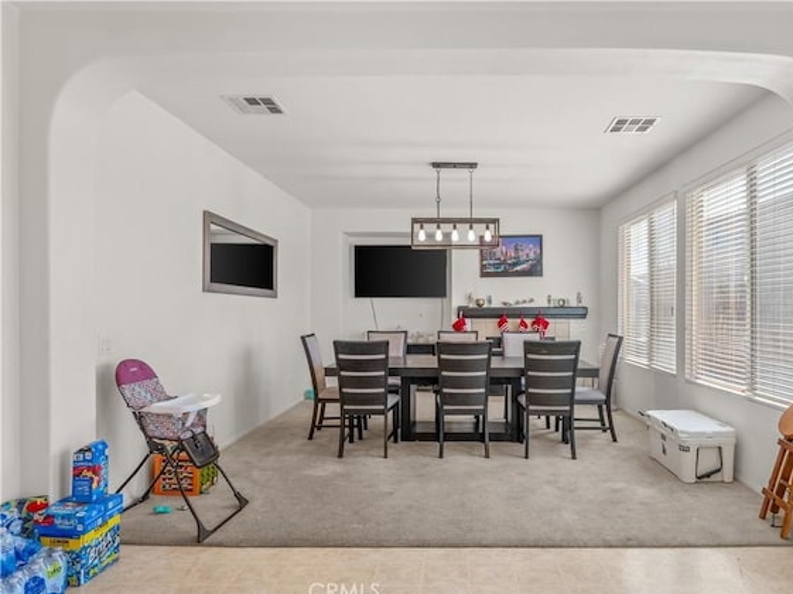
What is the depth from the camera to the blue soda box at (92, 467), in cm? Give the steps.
Opposite edges: (92, 442), (90, 502)
Physical span parallel to the image plane ≈ 28.4 cm
Span in the image = sqrt((92 - 90)^2 + (502 - 442)^2) = 60 px
Focal length ≈ 550 px
Distance = focal length * physical span / span in the image = 550 * 28.4 / 60 = 260.3 cm
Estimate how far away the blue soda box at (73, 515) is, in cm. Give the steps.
Opposite edges: (36, 521), (121, 512)
Physical span parallel to the image plane ≈ 38.1 cm
Span in the image = sqrt((121 - 36)^2 + (521 - 512)^2) = 85 px
Distance = focal length * physical span / span in the image = 550 * 38.1 / 85 = 246.5 cm
